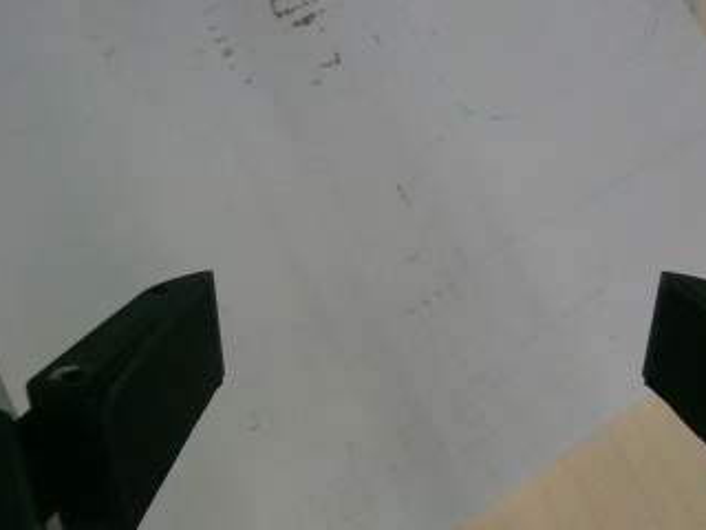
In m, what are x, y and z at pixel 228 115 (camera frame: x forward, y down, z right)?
(0.294, -0.090, -0.075)

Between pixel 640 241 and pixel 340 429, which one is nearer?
pixel 340 429

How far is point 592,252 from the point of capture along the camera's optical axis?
0.295 meters

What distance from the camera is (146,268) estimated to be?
275 mm

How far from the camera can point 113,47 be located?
0.297 m

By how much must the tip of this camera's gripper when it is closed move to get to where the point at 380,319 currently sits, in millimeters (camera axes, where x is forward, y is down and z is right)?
(167, 23, 0)

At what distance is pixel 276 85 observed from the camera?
30.0 cm

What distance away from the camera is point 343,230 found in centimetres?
28.7

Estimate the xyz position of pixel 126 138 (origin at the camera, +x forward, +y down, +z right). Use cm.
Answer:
(28.8, -7.4, -13.1)

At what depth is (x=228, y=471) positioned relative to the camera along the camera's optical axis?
25.9 cm

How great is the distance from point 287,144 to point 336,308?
0.339 feet

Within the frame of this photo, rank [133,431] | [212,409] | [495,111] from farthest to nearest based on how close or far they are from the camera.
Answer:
[495,111] > [212,409] > [133,431]

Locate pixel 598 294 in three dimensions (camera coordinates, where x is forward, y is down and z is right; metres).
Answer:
(0.291, 0.019, 0.155)

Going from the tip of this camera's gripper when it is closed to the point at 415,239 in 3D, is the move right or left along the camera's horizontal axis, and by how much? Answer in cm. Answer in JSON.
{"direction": "right", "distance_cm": 2.2}

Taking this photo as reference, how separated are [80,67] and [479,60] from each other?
24.7 cm

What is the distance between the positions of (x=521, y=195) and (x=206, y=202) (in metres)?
0.193

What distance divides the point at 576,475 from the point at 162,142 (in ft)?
1.047

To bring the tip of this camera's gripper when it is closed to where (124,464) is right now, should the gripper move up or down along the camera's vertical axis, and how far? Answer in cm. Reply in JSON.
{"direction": "down", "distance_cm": 1.8}

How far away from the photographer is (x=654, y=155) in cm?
31.1

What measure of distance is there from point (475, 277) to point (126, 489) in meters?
0.247

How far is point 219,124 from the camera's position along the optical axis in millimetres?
293

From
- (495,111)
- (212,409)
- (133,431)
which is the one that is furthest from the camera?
(495,111)

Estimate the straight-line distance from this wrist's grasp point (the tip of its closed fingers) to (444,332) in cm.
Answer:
17.5

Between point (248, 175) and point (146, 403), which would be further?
point (248, 175)

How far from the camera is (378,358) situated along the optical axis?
0.900 ft

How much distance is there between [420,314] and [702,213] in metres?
0.209
